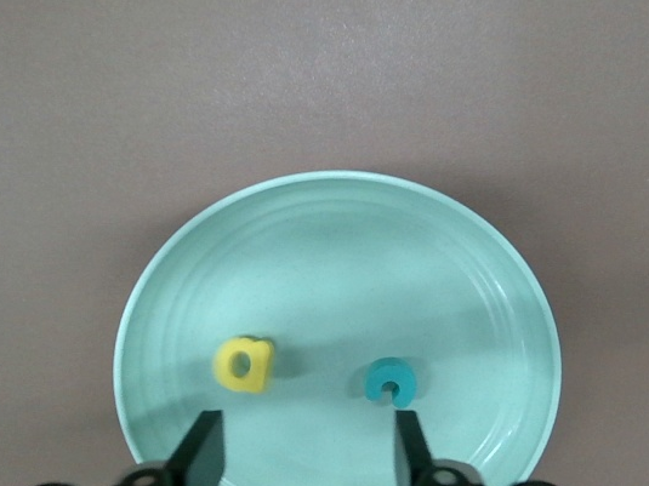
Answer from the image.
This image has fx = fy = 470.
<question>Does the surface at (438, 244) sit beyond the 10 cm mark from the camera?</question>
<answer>Yep</answer>
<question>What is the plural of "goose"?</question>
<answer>Geese</answer>
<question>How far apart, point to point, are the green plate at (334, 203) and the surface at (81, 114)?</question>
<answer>11.7 cm</answer>
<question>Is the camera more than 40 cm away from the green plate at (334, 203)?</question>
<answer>Nope</answer>
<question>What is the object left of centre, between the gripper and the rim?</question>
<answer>It is a small yellow piece shaped like a letter "a".</answer>
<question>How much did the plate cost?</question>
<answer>The photo doesn't show what the plate cost, so I can't tell.</answer>
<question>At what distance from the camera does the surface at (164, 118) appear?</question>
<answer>20.8 cm</answer>
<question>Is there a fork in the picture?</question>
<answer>No, there is no fork in view.</answer>
